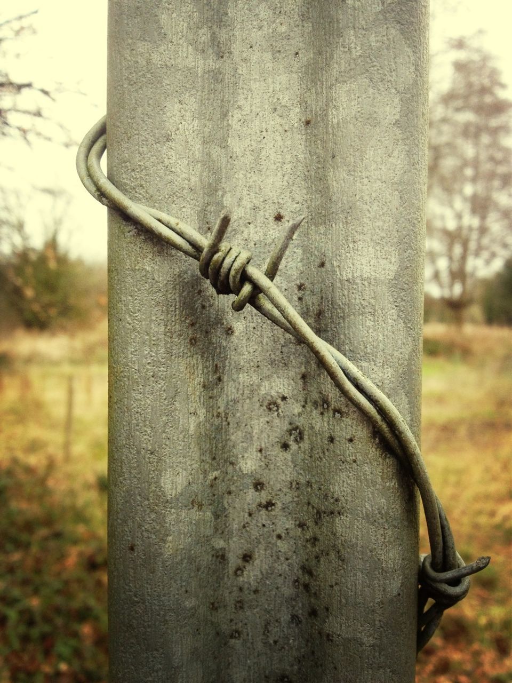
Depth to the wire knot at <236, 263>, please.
I'd say 13.3 cm.
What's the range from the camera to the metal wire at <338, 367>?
Estimated at 13.9 cm.
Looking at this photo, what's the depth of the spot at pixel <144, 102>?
About 15.1 cm.
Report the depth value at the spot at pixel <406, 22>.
It's roughly 15.2 cm from the lens.
